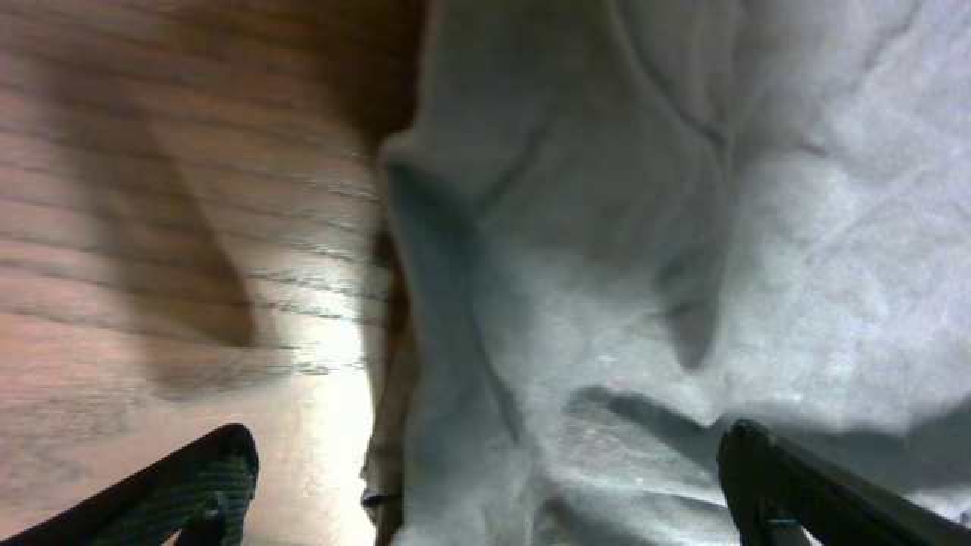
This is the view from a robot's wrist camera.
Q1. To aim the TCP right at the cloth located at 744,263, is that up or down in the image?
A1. Up, in the image.

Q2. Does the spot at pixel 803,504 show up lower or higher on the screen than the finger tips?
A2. In the image, the spot at pixel 803,504 appears lower than the finger tips.

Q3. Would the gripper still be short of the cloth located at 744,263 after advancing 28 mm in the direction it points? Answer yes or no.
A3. Yes

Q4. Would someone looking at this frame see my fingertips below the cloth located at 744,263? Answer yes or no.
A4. Yes.

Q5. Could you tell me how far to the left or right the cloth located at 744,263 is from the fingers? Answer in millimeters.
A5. From here, 64 mm to the right.

